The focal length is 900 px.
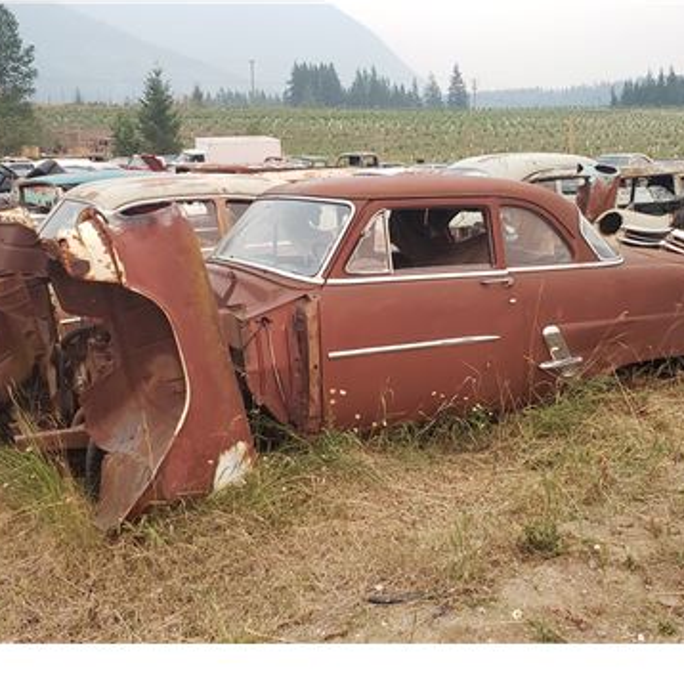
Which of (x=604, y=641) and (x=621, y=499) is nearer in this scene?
(x=604, y=641)

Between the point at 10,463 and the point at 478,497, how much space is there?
245 cm

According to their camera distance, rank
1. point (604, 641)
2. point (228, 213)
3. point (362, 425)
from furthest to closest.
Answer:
point (228, 213) → point (362, 425) → point (604, 641)

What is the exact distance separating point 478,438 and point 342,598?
1.64m

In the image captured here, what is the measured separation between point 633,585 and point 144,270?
245cm

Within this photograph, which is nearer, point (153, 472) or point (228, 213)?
point (153, 472)

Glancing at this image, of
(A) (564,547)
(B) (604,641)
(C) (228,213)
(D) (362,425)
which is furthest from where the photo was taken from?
(C) (228,213)

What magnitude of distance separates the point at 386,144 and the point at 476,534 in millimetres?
55865

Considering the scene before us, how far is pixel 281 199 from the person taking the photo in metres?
5.38

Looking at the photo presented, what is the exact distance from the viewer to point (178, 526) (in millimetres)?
4022

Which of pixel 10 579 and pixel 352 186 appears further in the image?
pixel 352 186

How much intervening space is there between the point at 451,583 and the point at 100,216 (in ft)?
7.04

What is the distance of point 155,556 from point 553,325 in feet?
8.55

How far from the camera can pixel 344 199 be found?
4.91 metres

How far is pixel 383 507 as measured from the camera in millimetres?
4334

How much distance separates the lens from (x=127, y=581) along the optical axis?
3.79 meters

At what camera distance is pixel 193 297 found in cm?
408

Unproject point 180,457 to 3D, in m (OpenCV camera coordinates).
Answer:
(-0.71, 0.51, 4.00)

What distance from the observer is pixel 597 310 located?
17.4 feet

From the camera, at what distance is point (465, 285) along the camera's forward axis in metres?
4.93

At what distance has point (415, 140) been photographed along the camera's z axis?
2392 inches

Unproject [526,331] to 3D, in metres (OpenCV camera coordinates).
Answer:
(1.06, -0.06, 5.10)

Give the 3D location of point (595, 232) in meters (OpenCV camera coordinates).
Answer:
(1.61, -0.70, 5.61)
